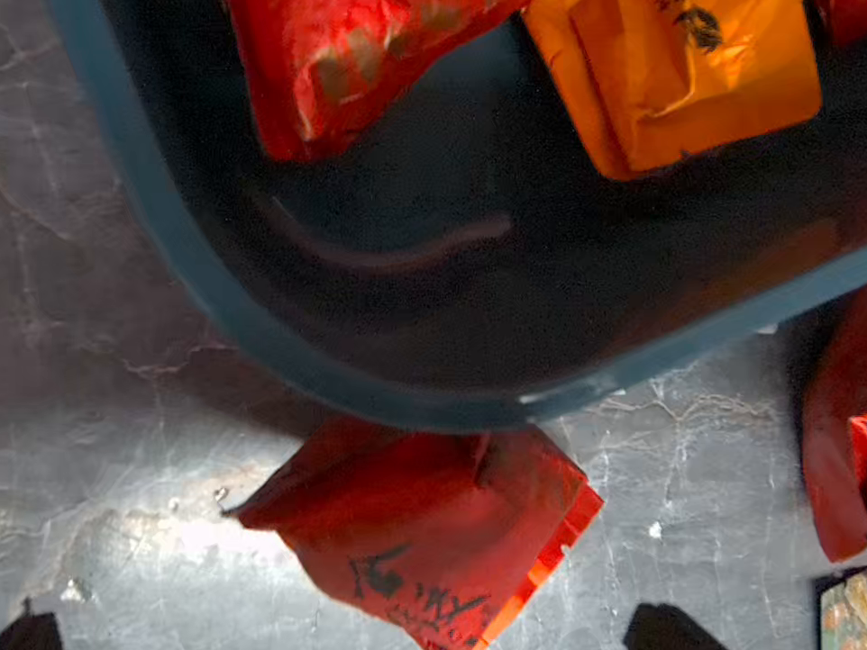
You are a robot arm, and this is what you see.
### How far does the hand need to go straight ahead to be even with the small crinkly red foil packet at (424, 537) (inches)?
approx. 0.5 inches

### Does the end effector have to travel left to line up with the small crinkly red foil packet at (424, 537)?
no

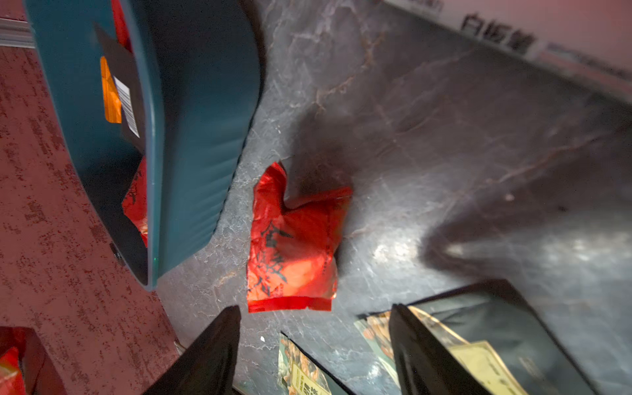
### How far does the hand need to go straight ahead to be even with the loose red packet (inches)?
approx. 0.7 inches

